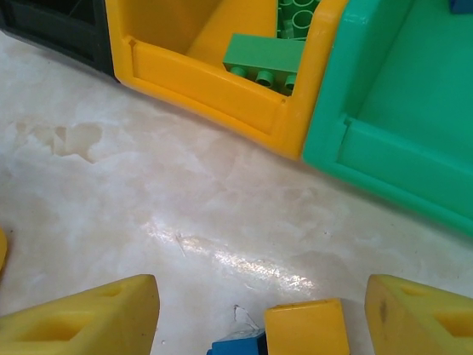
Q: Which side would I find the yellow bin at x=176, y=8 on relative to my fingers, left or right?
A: Aligning the TCP with the yellow bin at x=176, y=8 requires a shift to the left.
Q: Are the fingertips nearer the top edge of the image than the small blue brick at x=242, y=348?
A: Yes.
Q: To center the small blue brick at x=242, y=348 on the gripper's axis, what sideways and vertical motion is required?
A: The in-plane displacement from the gripper axis to the small blue brick at x=242, y=348 amounts to 0.8 centimeters left and 5.3 centimeters down.
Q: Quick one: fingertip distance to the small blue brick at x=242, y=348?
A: The small blue brick at x=242, y=348 sits 5.7 centimeters from the gripper's fingertips.
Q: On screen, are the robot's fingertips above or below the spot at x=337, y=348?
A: In the frame, the robot's fingertips are above the spot at x=337, y=348.
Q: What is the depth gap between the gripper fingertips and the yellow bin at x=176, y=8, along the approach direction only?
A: The forward offset of the yellow bin at x=176, y=8 from the gripper's fingertips along the tool axis is 15.4 centimeters.
